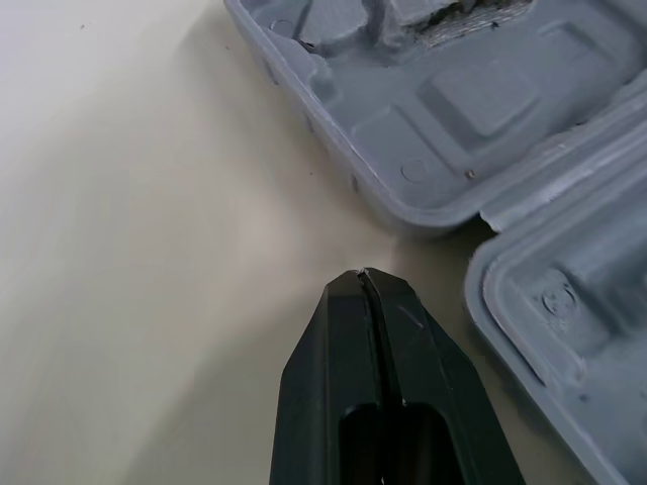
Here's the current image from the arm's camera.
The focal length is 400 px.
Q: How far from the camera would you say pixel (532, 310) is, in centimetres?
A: I'd estimate 8.1 cm.
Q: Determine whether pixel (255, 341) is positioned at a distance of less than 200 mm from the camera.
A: Yes.
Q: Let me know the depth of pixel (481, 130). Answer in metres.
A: Around 0.111 m.
